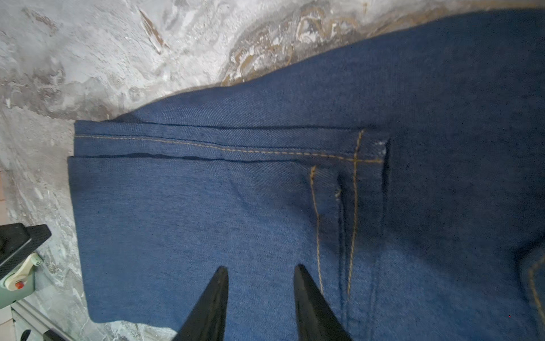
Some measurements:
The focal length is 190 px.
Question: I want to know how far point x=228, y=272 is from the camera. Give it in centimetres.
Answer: That's 14.9 centimetres.

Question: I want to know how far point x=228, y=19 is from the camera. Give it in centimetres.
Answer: That's 15.6 centimetres.

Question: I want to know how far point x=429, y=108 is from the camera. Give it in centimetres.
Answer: That's 9.6 centimetres.

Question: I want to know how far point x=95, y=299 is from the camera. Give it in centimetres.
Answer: That's 20.6 centimetres.

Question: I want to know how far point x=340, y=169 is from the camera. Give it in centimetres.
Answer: That's 11.7 centimetres.

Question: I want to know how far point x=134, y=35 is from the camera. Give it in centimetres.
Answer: That's 20.6 centimetres.

